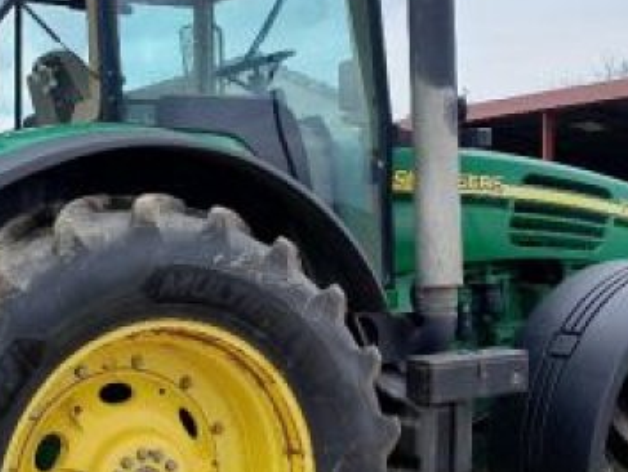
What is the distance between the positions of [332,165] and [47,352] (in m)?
1.42

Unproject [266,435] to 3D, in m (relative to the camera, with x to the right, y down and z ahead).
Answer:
(-0.11, 0.48, 2.96)

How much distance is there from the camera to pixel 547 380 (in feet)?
12.3

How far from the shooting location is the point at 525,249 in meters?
4.45

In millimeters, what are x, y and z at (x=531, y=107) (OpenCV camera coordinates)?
(3275, -1938, 19279)

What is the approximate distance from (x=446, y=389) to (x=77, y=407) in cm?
114

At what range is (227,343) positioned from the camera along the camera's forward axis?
2.83 m

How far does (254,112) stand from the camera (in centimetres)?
355

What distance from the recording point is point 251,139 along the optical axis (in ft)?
11.5

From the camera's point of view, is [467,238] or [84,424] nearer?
[84,424]

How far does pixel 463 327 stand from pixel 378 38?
41.5 inches

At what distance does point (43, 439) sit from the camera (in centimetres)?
277

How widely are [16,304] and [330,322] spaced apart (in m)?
0.78

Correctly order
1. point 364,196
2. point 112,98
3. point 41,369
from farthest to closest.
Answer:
point 364,196, point 112,98, point 41,369

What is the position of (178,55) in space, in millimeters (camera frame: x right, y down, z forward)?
(-377, -498, 3431)

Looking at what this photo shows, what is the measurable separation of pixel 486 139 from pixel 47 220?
6.64 feet

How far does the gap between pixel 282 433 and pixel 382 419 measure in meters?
0.25

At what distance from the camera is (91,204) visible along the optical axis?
2.76m

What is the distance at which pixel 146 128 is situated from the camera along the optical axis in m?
3.07

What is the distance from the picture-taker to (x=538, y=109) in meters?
19.2

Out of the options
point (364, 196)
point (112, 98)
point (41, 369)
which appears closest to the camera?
point (41, 369)

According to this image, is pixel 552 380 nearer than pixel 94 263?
No
